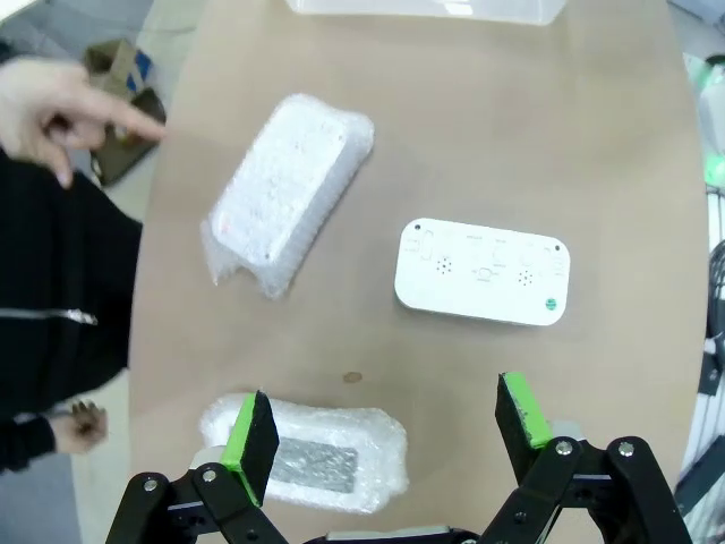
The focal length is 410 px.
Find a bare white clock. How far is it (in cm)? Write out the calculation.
Pixel: (480, 272)
Endpoints: (476, 317), (489, 228)
Apparent size = sqrt((489 - 476)**2 + (317 - 228)**2) = 90 px
Physical size ~ 6.9 cm
Distance from the camera = focal length * physical size / apparent size = 410 * 6.9 / 90 = 31.4 cm
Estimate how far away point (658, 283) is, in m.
0.325
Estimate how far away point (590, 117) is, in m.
0.347
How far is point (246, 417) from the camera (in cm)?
12.0
